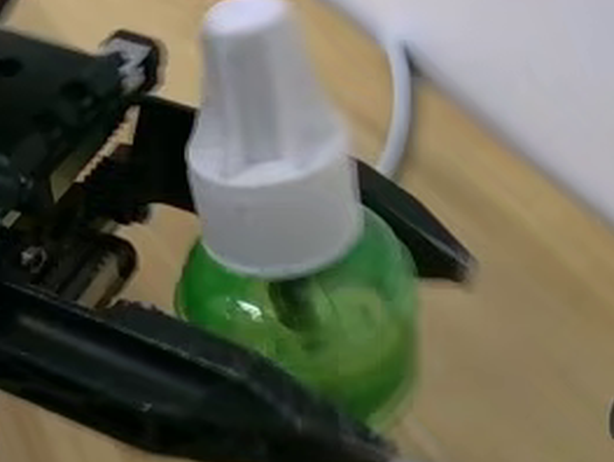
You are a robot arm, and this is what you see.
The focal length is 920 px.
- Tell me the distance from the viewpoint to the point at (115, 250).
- About 190 mm.
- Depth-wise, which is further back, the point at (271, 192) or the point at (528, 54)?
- The point at (528, 54).
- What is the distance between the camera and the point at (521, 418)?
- About 293 mm.
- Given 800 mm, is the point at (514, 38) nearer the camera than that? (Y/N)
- Y.
